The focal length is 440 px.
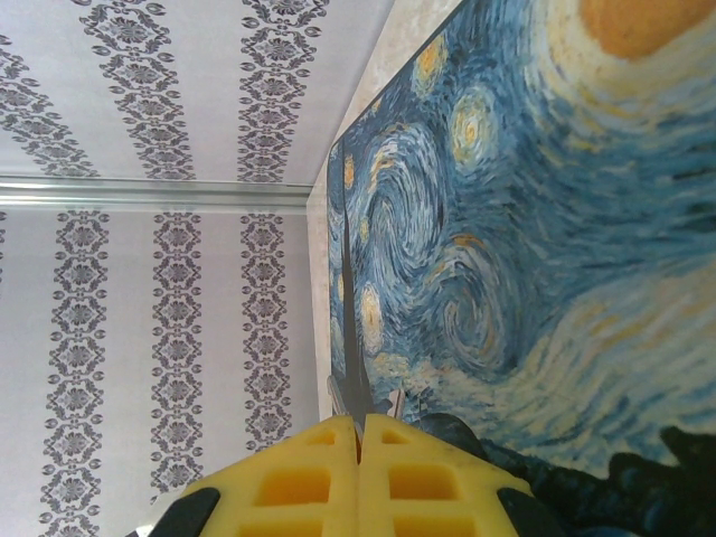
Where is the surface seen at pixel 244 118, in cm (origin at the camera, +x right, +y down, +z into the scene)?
(-13.9, -18.9, 53.5)

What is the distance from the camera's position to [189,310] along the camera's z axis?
26.99 inches

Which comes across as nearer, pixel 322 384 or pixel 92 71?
pixel 92 71

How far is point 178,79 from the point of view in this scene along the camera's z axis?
0.46m

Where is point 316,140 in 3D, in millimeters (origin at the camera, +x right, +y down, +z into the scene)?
(-58, -181, 601)

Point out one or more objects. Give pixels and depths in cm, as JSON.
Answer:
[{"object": "back wall", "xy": [168, 280], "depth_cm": 68.6}]

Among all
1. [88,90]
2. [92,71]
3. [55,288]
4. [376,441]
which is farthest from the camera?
[55,288]

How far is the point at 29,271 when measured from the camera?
2.081 ft

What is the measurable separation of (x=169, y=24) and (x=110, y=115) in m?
0.18

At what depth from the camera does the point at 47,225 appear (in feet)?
2.14

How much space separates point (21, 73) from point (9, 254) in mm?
317

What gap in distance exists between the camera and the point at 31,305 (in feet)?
2.06

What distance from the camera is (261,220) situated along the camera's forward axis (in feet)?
2.44

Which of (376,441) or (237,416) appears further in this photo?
(237,416)

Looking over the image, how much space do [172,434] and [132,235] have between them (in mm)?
310

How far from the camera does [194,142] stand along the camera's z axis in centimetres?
58.3

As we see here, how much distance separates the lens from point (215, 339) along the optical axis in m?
0.69

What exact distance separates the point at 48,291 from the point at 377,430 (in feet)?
2.35
